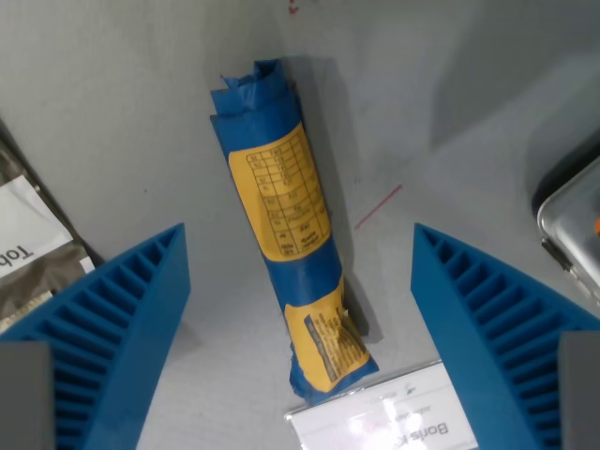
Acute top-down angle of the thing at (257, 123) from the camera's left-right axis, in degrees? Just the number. 73
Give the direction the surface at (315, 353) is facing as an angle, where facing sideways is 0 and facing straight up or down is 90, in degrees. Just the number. 80
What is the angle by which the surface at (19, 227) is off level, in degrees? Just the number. 4
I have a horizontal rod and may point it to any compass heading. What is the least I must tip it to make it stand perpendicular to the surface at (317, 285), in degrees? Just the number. 72
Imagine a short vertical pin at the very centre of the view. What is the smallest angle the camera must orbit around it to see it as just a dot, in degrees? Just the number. 22
